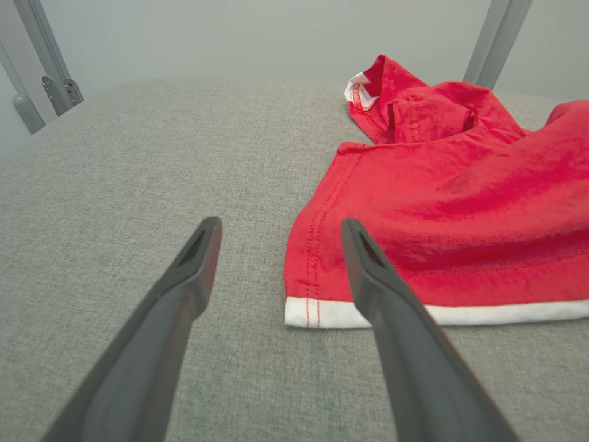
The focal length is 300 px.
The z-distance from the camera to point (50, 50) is 26.0 in.
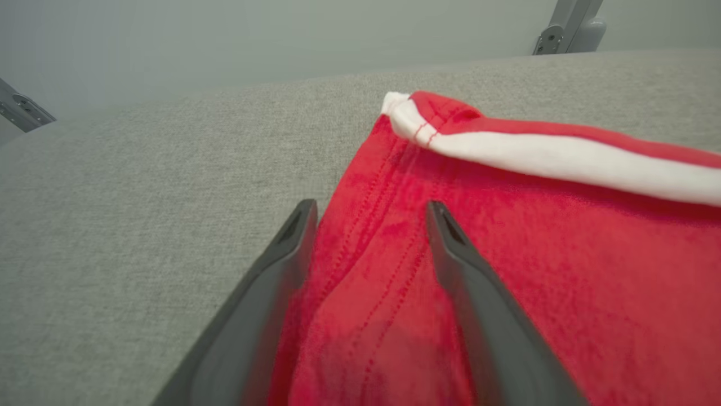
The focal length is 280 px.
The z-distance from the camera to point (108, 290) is 4.2 in.
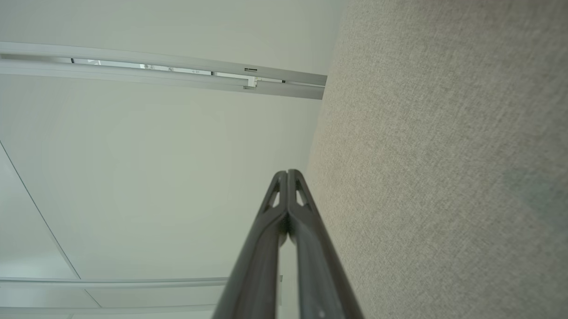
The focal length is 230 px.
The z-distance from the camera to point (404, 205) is 7.1 in.
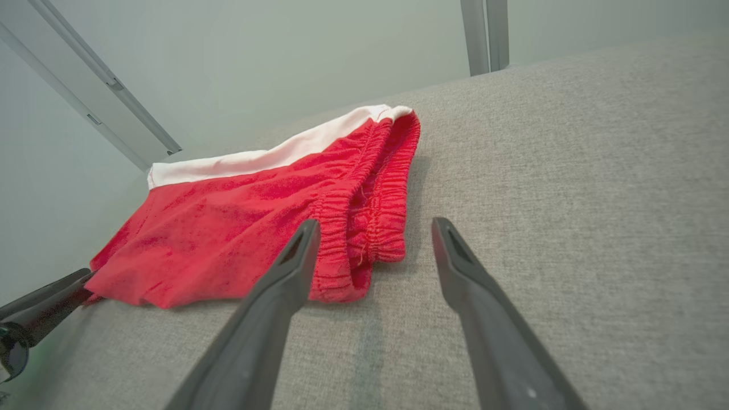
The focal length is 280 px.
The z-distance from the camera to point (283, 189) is 7.4 in.
